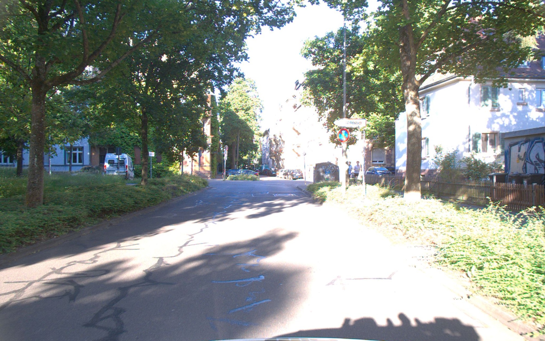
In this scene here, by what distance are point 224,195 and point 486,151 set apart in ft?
60.4

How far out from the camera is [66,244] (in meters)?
9.95

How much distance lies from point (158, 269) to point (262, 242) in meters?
3.08

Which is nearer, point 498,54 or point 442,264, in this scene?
point 442,264

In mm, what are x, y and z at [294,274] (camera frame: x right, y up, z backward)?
(269, -1525, -6909)

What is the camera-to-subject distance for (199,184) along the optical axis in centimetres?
3140

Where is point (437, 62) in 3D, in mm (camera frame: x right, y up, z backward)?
(4723, 2962, -13495)

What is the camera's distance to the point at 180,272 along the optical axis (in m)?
7.01

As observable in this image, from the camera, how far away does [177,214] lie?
16.2 metres

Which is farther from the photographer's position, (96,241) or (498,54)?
(498,54)

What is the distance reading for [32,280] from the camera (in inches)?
263

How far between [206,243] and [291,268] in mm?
2875

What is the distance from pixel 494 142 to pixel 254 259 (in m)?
25.8

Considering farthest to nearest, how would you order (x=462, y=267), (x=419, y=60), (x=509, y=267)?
(x=419, y=60) → (x=462, y=267) → (x=509, y=267)

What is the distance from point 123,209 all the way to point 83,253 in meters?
6.21

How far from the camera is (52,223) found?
1000 centimetres

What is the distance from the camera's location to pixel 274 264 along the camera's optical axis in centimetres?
761

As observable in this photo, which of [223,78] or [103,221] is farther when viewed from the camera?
[223,78]

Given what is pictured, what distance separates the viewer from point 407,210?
1115 cm

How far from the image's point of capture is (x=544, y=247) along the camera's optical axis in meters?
5.87

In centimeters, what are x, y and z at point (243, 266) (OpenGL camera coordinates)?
(-53, -149, -732)

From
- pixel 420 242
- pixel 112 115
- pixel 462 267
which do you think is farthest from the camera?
pixel 112 115

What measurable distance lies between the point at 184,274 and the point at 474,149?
2598 centimetres
